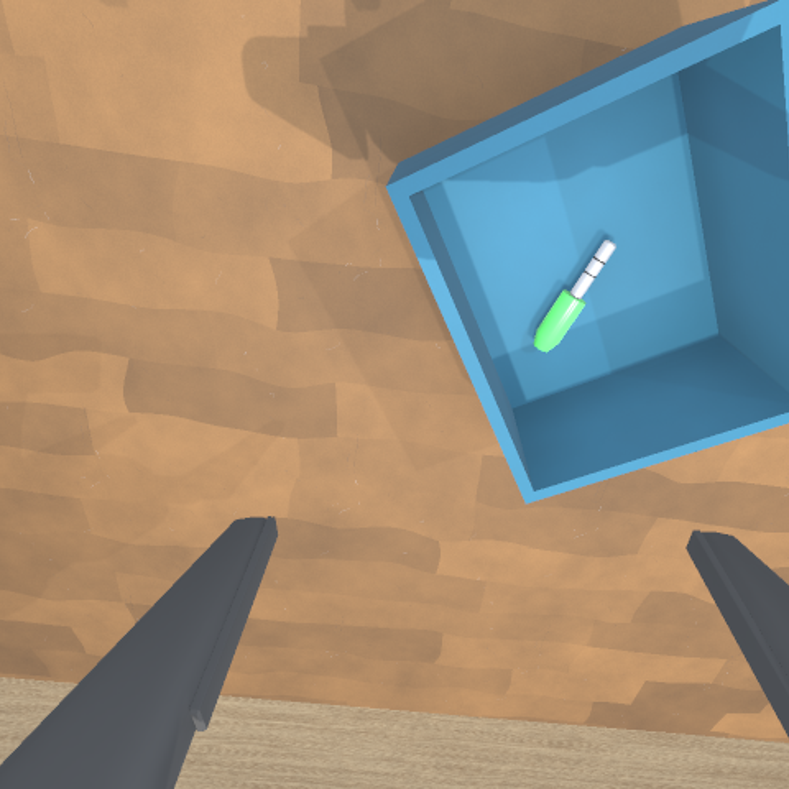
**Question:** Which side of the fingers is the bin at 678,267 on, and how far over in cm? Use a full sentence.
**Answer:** Relative to the jaws, the side-to-side position of the bin at 678,267 is 11.1 cm right.

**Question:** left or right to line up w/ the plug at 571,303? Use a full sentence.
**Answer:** Relative to the gripper, the plug at 571,303 is on the right.

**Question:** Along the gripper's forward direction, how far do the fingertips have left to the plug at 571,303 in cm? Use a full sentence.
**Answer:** Projected onto the approach axis, the distance from the fingertips to the plug at 571,303 comes to 17.1 cm.

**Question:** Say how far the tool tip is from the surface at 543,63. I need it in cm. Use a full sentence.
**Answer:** Measured at the fingertips, my distance to the surface at 543,63 is 20.6 cm.

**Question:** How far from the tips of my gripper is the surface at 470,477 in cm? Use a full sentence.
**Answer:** The Euclidean distance from the gripper fingertips to the surface at 470,477 is 23.4 cm.

